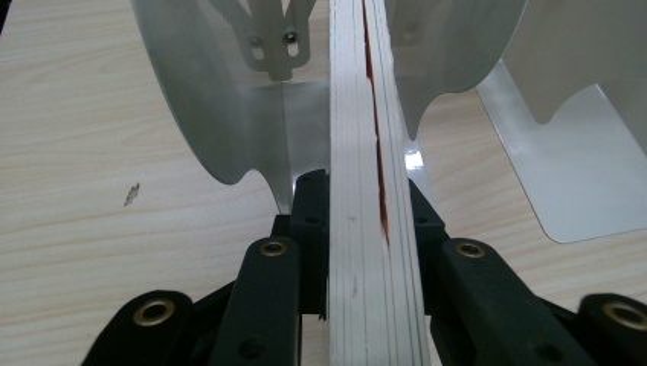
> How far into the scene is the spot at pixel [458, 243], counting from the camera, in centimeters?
7.7 centimeters
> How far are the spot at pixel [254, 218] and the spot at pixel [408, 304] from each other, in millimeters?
143 millimeters
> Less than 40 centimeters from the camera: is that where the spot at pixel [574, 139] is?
Yes
